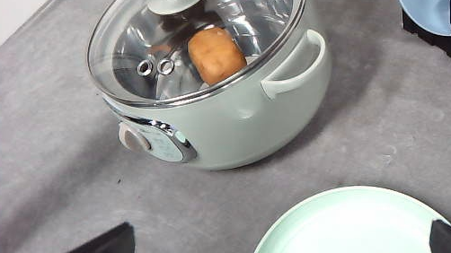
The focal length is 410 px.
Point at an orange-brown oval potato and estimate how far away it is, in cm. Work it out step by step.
Pixel: (217, 57)
Edge pixels: (195, 64), (234, 42)
Apparent size = √((234 − 195)² + (64 − 42)²) = 45 px
True size ≈ 4.9 cm
Distance = focal length × true size / apparent size = 410 × 4.9 / 45 = 44.6 cm
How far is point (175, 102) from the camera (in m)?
0.360
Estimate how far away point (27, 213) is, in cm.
51.9
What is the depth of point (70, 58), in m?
0.690
